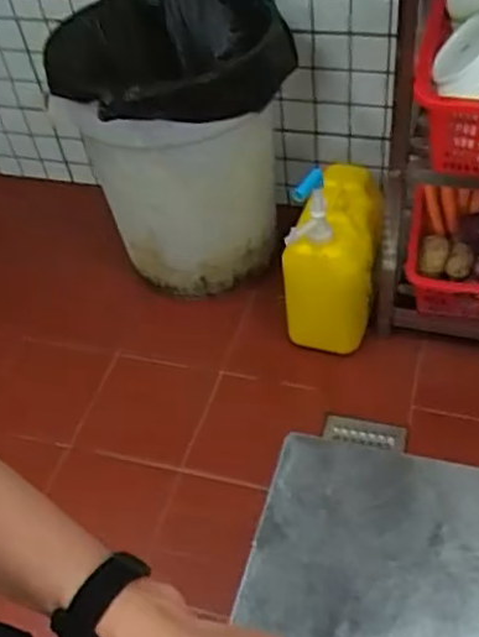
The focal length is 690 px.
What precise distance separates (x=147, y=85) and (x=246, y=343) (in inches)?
26.72

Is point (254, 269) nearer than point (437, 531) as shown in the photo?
No

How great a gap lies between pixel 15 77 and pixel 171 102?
0.809 m

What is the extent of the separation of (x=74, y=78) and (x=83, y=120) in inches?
3.66

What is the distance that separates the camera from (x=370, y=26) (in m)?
1.573

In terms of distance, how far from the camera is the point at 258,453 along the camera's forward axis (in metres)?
1.613

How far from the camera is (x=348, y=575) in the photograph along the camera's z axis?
2.097 ft

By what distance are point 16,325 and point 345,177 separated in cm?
100.4

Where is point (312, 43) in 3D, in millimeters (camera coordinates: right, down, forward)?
(172, -647, 1630)

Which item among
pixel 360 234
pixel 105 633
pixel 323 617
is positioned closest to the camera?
pixel 105 633

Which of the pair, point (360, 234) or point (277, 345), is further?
point (277, 345)

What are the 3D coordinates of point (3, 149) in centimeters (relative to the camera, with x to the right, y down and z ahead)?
(-74.3, -53.3, 220.4)

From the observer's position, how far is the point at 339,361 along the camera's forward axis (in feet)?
5.574

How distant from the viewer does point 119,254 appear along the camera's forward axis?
1943 millimetres

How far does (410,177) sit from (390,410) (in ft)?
1.761

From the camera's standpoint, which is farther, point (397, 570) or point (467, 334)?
point (467, 334)

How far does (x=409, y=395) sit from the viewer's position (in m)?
1.576

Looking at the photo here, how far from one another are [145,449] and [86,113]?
76.9 centimetres

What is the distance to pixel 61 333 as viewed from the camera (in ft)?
6.212

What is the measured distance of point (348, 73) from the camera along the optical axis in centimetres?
168.1

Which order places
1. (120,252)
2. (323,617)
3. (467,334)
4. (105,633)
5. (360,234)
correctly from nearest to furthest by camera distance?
1. (105,633)
2. (323,617)
3. (360,234)
4. (467,334)
5. (120,252)

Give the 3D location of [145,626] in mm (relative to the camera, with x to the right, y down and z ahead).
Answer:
(-53, 174, 390)

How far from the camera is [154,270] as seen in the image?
1.862 meters
